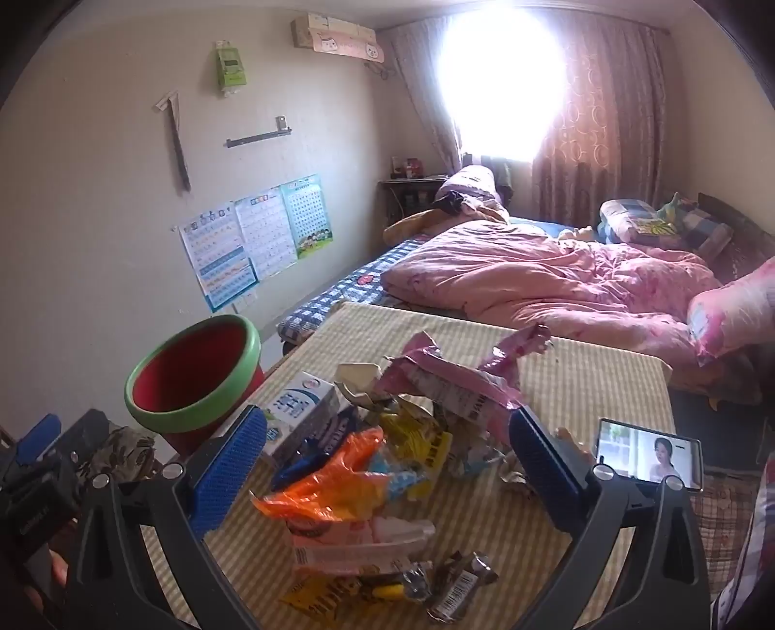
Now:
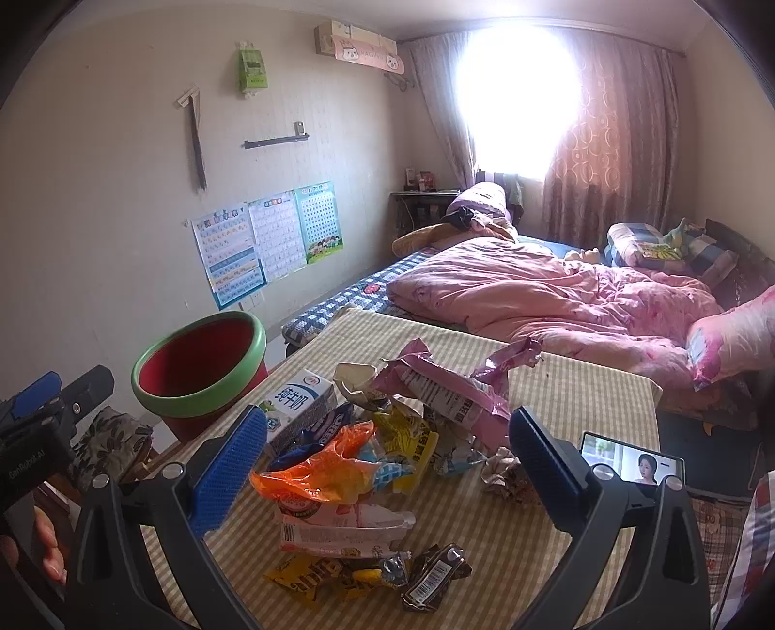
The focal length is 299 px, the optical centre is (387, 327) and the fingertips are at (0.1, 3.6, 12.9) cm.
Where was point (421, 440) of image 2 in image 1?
[433, 442]
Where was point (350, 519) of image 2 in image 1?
[365, 534]
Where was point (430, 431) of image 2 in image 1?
[443, 431]
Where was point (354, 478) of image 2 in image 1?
[366, 492]
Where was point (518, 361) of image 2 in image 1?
[527, 349]
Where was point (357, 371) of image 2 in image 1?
[359, 372]
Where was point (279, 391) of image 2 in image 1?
[278, 398]
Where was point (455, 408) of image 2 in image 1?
[468, 406]
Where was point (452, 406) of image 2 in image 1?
[465, 404]
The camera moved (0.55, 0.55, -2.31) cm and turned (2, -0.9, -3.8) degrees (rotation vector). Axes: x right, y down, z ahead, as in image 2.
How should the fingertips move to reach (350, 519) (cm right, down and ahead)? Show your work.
Same point in image 1: (365, 534)
Lens distortion: too large to triangulate
Depth by eye ~ 19.0 cm
Right of the camera ~ -2.8 cm
Down from the camera ~ 14.4 cm
From the fingertips = (right, down, depth) - fingertips = (-2.8, 14.4, 19.0) - (0.1, 3.6, 12.9) = (-2.9, 10.8, 6.1) cm
Between the fingers? no
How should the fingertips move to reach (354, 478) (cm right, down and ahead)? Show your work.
Same point in image 1: (366, 492)
Lens distortion: too large to triangulate
Depth by eye ~ 19.5 cm
Right of the camera ~ -2.4 cm
Down from the camera ~ 10.9 cm
From the fingertips = (right, down, depth) - fingertips = (-2.4, 10.9, 19.5) - (0.1, 3.6, 12.9) = (-2.5, 7.3, 6.6) cm
Between the fingers? no
